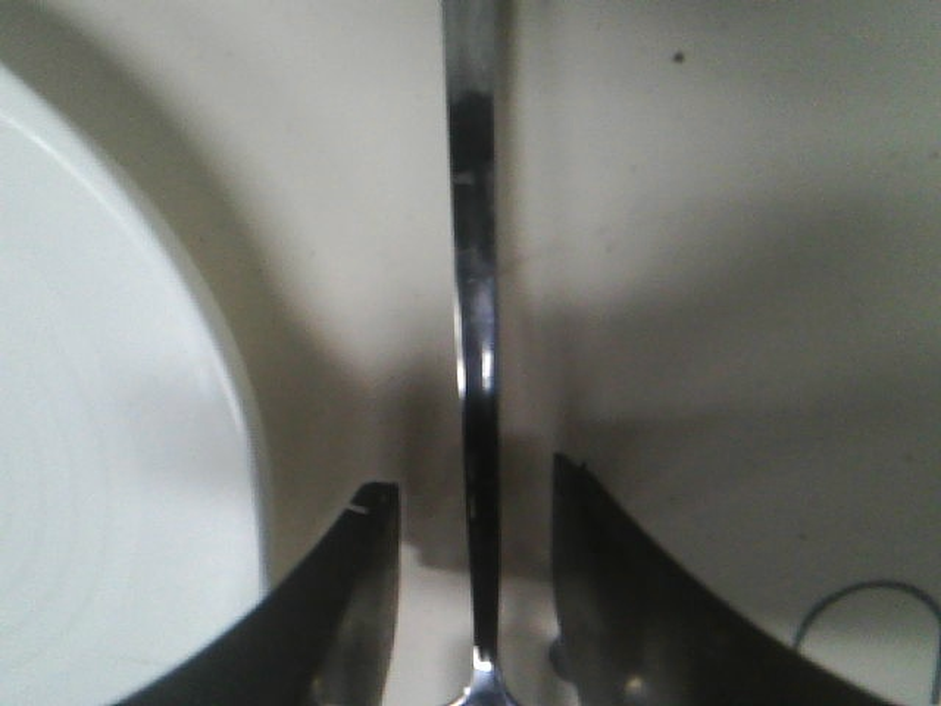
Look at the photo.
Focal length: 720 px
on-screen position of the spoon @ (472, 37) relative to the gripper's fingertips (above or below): above
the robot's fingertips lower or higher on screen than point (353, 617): higher
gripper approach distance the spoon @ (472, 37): 0.8 in
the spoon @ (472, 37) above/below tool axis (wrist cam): 2.9 in up
